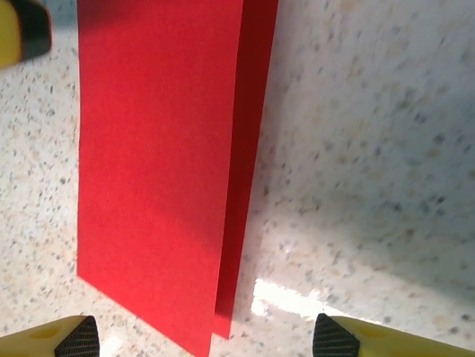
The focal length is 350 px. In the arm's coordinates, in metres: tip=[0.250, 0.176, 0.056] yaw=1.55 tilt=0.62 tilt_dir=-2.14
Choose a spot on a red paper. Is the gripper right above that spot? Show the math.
Red paper: at (159, 50)
Spot straight below the gripper: (272, 276)
Offset right in the picture ≈ -0.046 m
Offset up in the picture ≈ 0.087 m
Picture right, in the arm's axes = (cos(yaw), sin(yaw)) = (cos(1.55), sin(1.55)) = (0.021, 1.000)
Picture up, in the arm's axes = (-sin(yaw), cos(yaw)) = (-1.000, 0.021)
Move = offset right × picture right + offset up × picture up = -0.046 × (0.021, 1.000) + 0.087 × (-1.000, 0.021) = (-0.088, -0.044) m
Goal = tip + move = (0.250, 0.176) + (-0.088, -0.044) = (0.162, 0.132) m
Distance to move = √((-0.088)² + (-0.044)²) = 0.098 m
Lined up (within 0.02 m)? 0.098 ≥ 0.02, so no
